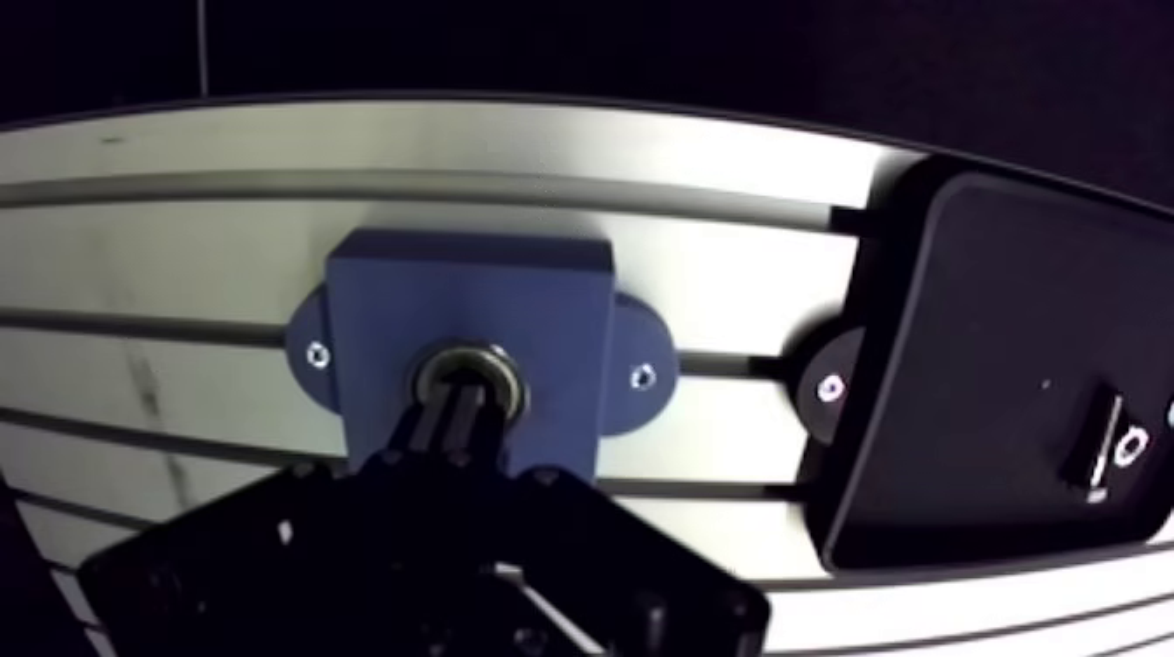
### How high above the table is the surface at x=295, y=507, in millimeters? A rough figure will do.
about 86 mm

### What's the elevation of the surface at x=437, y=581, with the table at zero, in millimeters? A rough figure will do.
about 110 mm

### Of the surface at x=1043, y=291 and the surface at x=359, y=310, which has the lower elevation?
the surface at x=1043, y=291

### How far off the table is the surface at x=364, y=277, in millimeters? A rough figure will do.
about 25 mm

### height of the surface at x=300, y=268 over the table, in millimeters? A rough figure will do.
about 0 mm

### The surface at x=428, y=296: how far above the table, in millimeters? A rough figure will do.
about 25 mm

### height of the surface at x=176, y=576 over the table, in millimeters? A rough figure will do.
about 110 mm

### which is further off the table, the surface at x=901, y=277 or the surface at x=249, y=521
the surface at x=249, y=521

